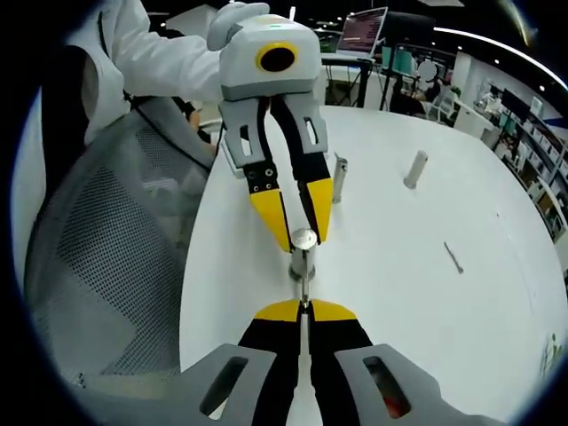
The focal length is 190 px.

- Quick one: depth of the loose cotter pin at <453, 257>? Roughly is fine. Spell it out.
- seven inches
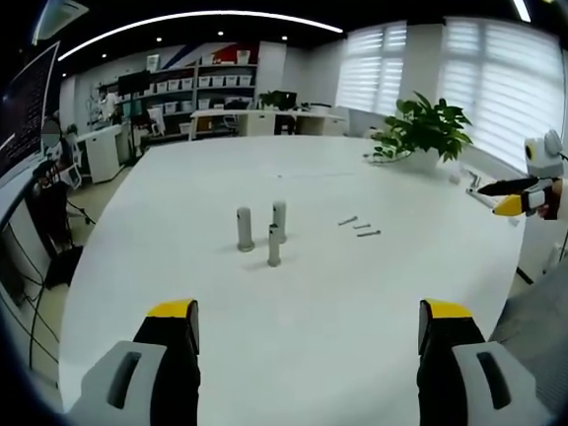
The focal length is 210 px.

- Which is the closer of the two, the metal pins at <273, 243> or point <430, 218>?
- the metal pins at <273, 243>
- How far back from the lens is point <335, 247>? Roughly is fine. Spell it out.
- thirteen inches
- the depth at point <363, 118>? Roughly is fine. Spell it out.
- sixty-two inches
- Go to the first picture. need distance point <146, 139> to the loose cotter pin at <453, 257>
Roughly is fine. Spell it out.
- eighteen inches
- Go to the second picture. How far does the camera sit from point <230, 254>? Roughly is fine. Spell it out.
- twelve inches
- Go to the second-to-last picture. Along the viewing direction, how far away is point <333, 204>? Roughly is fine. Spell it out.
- ten inches
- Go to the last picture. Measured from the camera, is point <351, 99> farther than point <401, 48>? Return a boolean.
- true
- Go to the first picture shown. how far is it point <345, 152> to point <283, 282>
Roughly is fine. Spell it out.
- ten inches
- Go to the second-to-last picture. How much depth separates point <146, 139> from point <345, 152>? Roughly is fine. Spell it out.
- six inches
